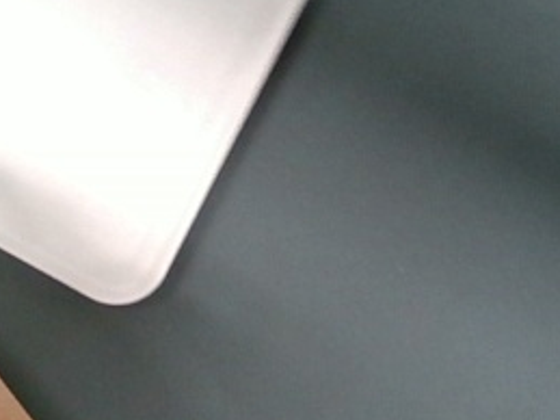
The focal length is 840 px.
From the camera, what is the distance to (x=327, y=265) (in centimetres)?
49.6

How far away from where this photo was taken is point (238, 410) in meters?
0.51

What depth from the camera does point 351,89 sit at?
48.7cm

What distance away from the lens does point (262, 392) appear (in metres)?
0.51

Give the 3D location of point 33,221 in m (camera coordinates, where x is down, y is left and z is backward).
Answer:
(0.007, 0.151, -0.503)

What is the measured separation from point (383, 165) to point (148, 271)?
0.15 m

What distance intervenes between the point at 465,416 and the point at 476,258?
0.309 ft

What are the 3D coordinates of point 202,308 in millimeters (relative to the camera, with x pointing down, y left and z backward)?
(60, 48, -503)

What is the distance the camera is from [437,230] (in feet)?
1.61

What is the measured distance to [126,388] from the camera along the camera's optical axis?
509 mm

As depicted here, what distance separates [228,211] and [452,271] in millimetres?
136

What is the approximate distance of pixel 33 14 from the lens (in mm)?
493

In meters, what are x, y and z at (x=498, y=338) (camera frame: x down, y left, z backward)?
(0.075, -0.126, -0.494)

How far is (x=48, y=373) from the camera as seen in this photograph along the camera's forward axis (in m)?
0.51

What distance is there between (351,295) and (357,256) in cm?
2.4

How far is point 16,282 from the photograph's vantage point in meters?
0.51

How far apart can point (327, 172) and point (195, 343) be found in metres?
0.13

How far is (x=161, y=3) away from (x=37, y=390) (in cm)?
25.0
